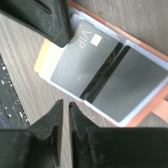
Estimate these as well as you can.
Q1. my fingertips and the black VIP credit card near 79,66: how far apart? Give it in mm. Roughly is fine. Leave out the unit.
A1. 53

